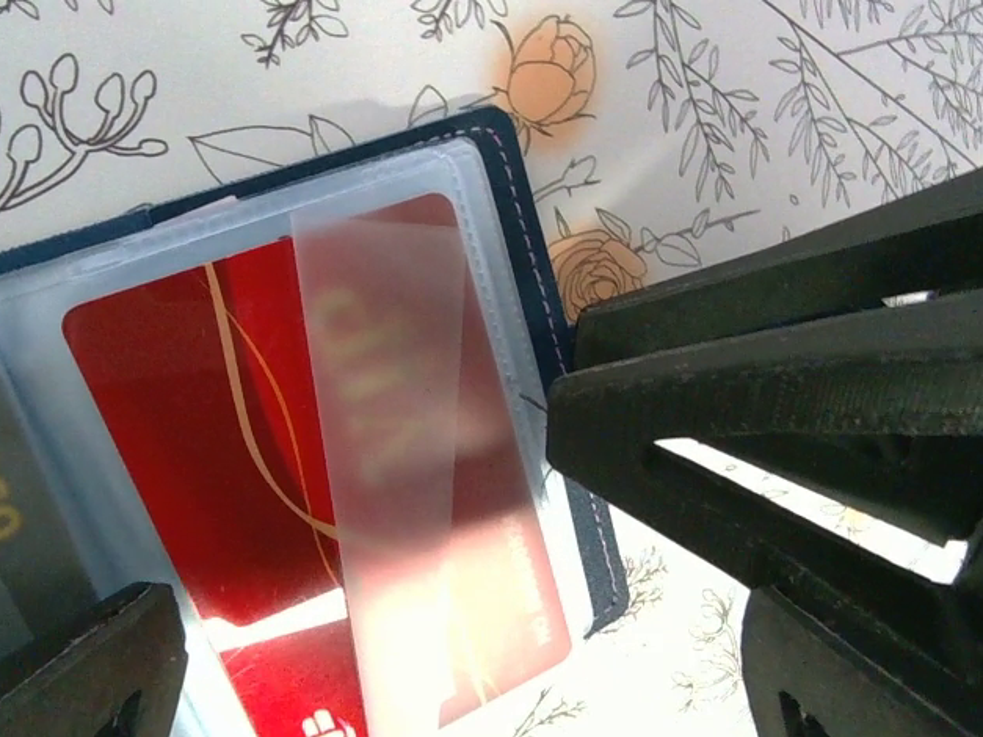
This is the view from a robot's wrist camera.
1. If arms enter from the left and right edges of the photo and the nearer arm always does the grasp, should the right arm take the red VIP credit card at [188, 345]?
(1) no (2) yes
1
2. If a grasp were aimed at the exact centre of this view, on which side of the gripper would the red VIP credit card at [188, 345] be, right or left?
(1) left (2) right
1
